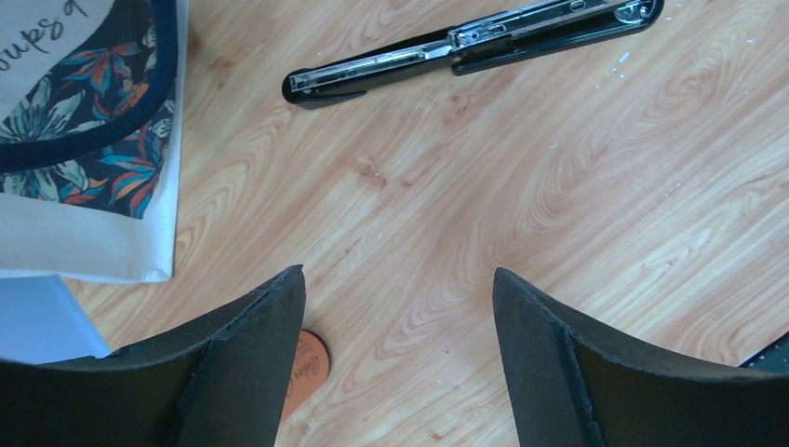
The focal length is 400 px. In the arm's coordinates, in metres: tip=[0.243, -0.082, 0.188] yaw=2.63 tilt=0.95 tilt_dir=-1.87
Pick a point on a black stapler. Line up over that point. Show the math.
Black stapler: pixel (538, 30)
Going straight down, the gripper lands at: (461, 255)
Offset right in the image ≈ 0.057 m
Offset up in the image ≈ 0.164 m
Image right, in the arm's axes = (cos(yaw), sin(yaw)) = (cos(2.63), sin(2.63)) = (-0.872, 0.490)
Image up, in the arm's axes = (-sin(yaw), cos(yaw)) = (-0.490, -0.872)
Move = offset right × image right + offset up × image up = 0.057 × (-0.872, 0.490) + 0.164 × (-0.490, -0.872) = (-0.130, -0.115) m
Goal = tip + move = (0.243, -0.082) + (-0.130, -0.115) = (0.113, -0.197) m
Length of the move = √((-0.130)² + (-0.115)²) = 0.174 m
Lined up to begin with (within 0.02 m)? 0.174 ≥ 0.02, so no
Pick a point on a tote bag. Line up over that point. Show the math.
Tote bag: pixel (91, 51)
Going straight down, the gripper lands at: (461, 255)
Offset right in the image ≈ -0.220 m
Offset up in the image ≈ 0.130 m
Image right, in the arm's axes = (cos(yaw), sin(yaw)) = (cos(2.63), sin(2.63)) = (-0.872, 0.490)
Image up, in the arm's axes = (-sin(yaw), cos(yaw)) = (-0.490, -0.872)
Move = offset right × image right + offset up × image up = -0.220 × (-0.872, 0.490) + 0.130 × (-0.490, -0.872) = (0.128, -0.221) m
Goal = tip + move = (0.243, -0.082) + (0.128, -0.221) = (0.371, -0.303) m
Length of the move = √(0.128² + (-0.221)²) = 0.255 m
Lined up to begin with (within 0.02 m)? 0.255 ≥ 0.02, so no
